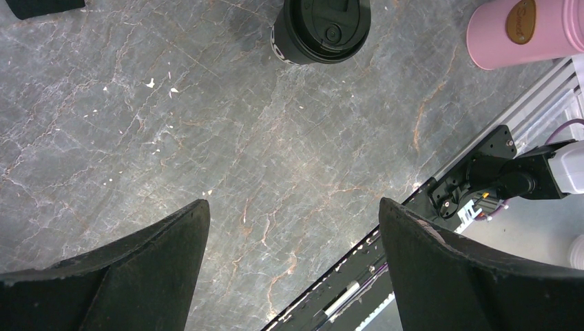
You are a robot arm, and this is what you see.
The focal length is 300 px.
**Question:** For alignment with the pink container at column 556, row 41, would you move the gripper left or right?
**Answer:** Right

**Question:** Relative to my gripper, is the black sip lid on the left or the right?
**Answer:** Right

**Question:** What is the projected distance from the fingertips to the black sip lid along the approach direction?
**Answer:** 193 millimetres

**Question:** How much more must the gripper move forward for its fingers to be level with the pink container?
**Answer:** 279 millimetres

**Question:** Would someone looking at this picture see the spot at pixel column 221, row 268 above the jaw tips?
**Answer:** No

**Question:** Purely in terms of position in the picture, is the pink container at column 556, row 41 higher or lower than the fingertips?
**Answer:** Higher

